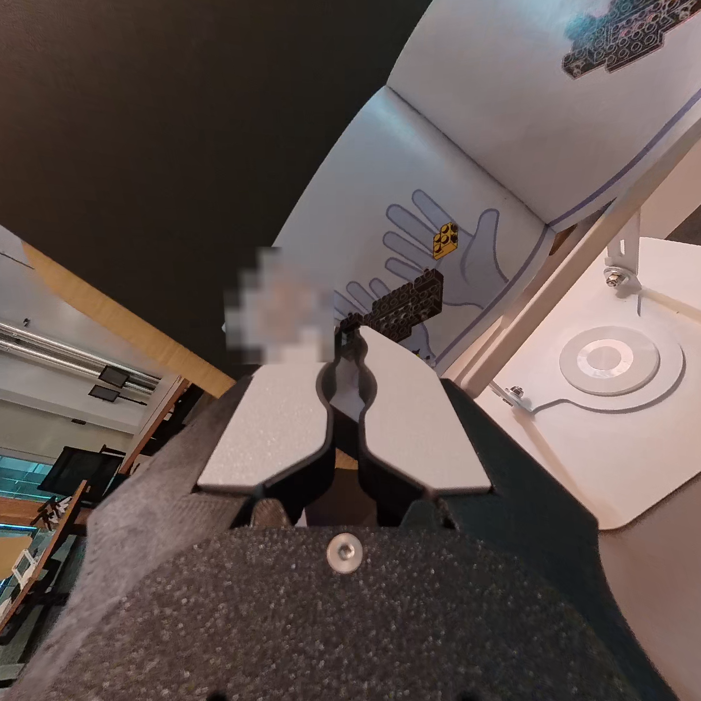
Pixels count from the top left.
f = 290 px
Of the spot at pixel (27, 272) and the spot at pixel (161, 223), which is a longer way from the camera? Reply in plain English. That would be the spot at pixel (27, 272).
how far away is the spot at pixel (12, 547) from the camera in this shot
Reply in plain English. Looks like 81 inches.
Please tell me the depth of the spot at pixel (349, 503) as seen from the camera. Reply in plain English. I'd say 15 inches.
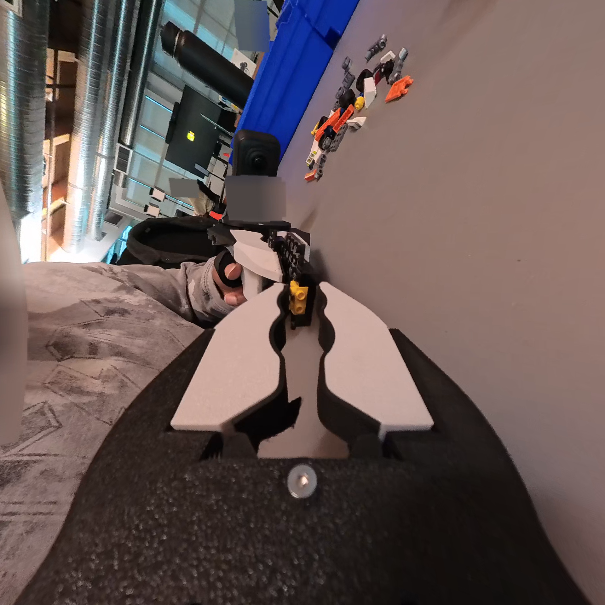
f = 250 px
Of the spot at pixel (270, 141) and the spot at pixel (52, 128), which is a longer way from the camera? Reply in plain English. That would be the spot at pixel (52, 128).
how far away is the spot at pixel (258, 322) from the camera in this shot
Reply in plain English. Looks like 4 inches.
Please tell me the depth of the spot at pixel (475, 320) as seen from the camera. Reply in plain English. I'd say 5 inches.
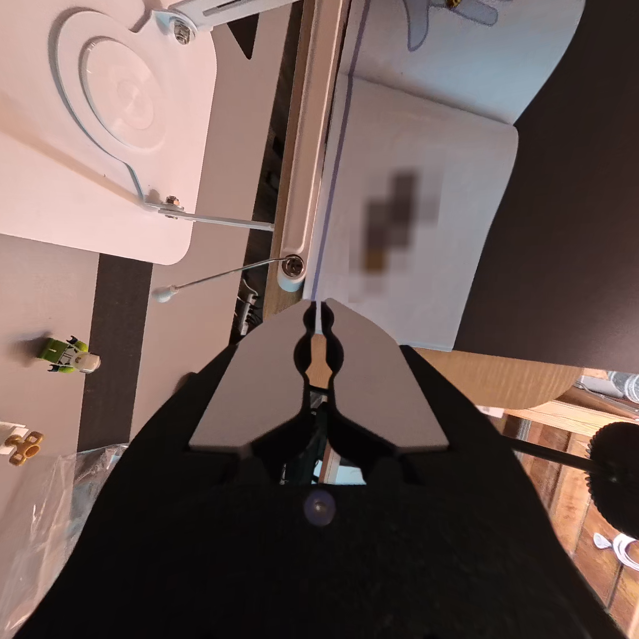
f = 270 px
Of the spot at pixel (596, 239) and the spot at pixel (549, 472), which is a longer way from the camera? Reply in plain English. That would be the spot at pixel (549, 472).
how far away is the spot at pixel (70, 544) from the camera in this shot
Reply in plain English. Looks like 9 inches.
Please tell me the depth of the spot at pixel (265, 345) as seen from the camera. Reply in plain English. I'd say 4 inches.
